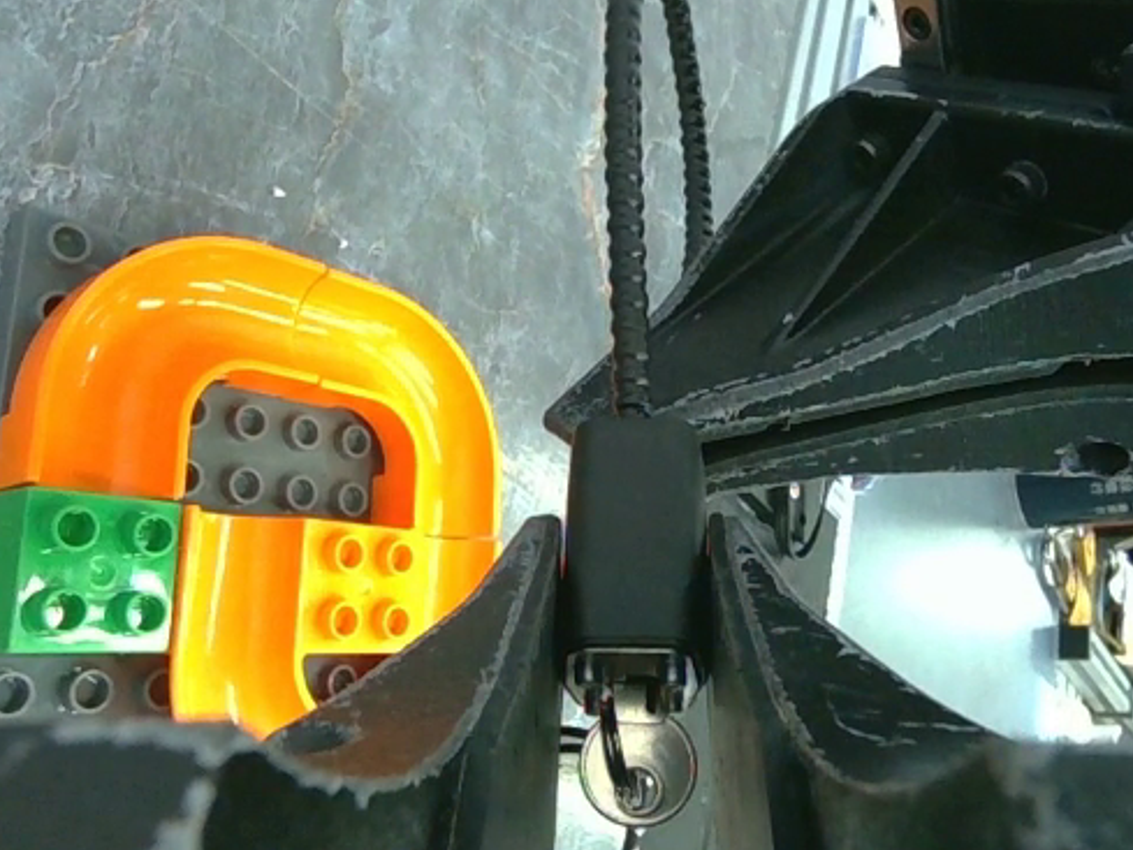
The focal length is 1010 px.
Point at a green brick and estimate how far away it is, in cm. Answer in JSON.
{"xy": [77, 547], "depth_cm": 19.2}
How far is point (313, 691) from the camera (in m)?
0.24
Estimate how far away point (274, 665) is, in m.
0.23
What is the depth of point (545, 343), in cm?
36.3
